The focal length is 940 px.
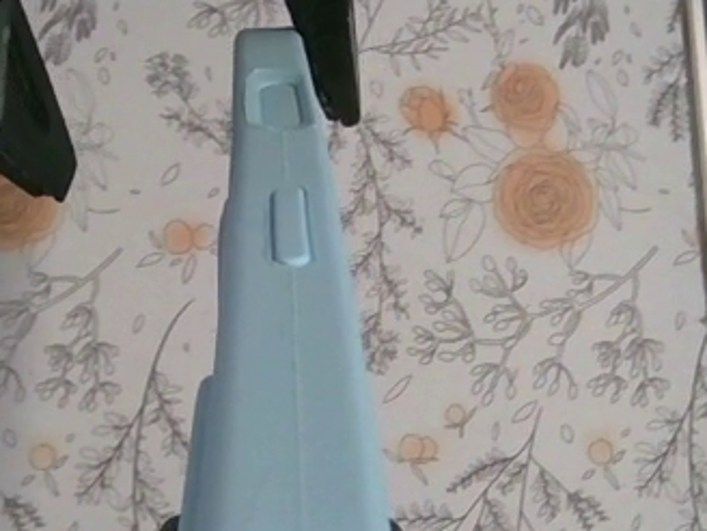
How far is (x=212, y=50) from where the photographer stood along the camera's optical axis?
358 mm

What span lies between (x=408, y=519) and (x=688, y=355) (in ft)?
0.401

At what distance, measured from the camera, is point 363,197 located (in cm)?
35.7

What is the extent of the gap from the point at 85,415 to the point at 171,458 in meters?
0.035

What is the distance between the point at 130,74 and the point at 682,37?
0.721 feet

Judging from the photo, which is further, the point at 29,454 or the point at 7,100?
the point at 29,454

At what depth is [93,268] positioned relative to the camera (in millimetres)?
341

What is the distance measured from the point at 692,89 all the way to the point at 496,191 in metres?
0.091

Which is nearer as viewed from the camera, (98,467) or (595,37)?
(98,467)

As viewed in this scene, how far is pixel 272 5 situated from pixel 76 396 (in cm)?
16.8

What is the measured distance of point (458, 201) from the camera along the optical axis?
361 mm

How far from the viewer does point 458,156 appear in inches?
14.34

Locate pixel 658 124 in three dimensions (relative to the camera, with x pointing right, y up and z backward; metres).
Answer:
(0.118, 0.056, -0.376)

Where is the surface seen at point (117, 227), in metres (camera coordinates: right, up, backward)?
(-0.089, 0.014, -0.344)

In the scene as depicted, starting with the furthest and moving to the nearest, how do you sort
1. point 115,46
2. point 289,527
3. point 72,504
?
point 115,46, point 72,504, point 289,527

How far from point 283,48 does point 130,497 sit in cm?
23.5

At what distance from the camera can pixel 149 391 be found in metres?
0.337

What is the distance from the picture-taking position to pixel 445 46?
14.56 inches

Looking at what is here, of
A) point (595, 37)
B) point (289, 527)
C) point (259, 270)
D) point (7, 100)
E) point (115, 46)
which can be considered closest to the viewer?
point (289, 527)

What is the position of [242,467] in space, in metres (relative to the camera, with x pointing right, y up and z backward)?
(-0.008, -0.014, -0.067)

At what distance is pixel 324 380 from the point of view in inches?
2.92

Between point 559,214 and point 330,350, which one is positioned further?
point 559,214

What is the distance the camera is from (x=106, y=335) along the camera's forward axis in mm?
338
